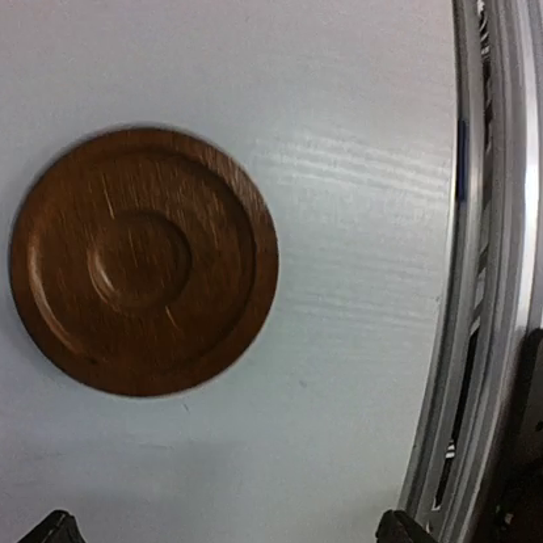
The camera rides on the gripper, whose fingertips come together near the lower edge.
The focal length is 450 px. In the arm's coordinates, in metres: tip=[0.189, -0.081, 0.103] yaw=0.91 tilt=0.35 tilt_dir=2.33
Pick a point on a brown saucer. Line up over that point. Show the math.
Brown saucer: pixel (146, 252)
Where the gripper would land: (218, 400)
Error right in the picture: about -0.030 m
Error up in the picture: about 0.066 m
Picture right, in the arm's axes = (cos(yaw), sin(yaw)) = (cos(0.91), sin(0.91)) = (0.614, 0.790)
Picture up, in the arm's axes = (-sin(yaw), cos(yaw)) = (-0.790, 0.614)
Move = error right * picture right + error up * picture up = -0.030 * (0.614, 0.790) + 0.066 * (-0.790, 0.614) = (-0.071, 0.017) m
New position = tip + move = (0.189, -0.081) + (-0.071, 0.017) = (0.118, -0.064) m
Distance to move = sqrt((-0.071)^2 + 0.017^2) = 0.073 m
Lined up before moving (within 0.02 m)? 0.073 >= 0.02, so no
